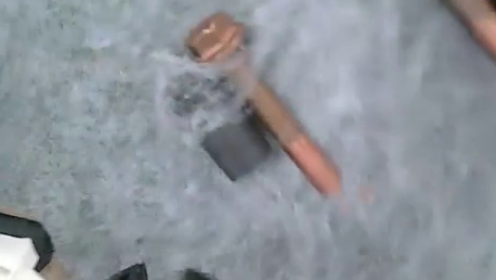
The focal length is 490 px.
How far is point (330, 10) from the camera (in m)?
0.161
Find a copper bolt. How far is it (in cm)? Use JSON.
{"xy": [217, 40], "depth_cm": 15.9}
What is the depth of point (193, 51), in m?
0.164
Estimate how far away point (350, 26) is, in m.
0.162
